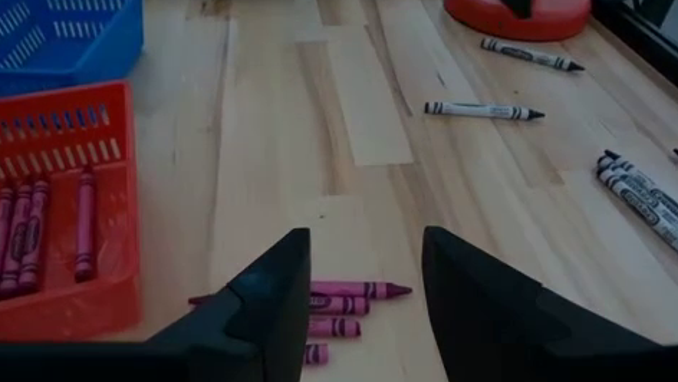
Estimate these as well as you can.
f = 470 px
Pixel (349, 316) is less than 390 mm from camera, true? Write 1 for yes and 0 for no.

1

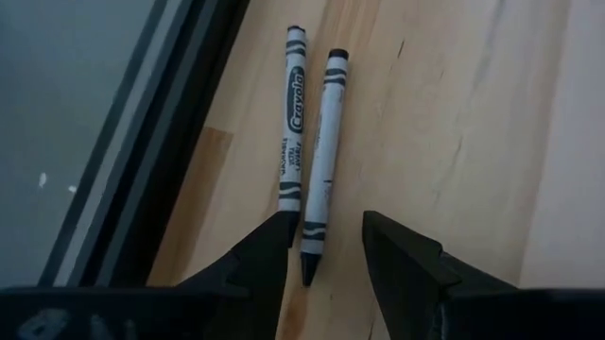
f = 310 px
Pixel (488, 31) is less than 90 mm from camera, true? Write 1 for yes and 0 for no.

0

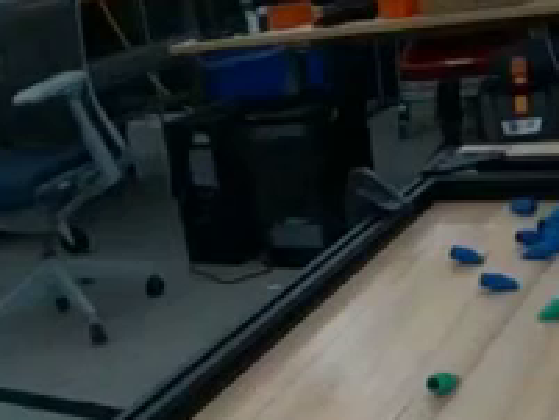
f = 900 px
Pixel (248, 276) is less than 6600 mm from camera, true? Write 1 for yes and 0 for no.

1

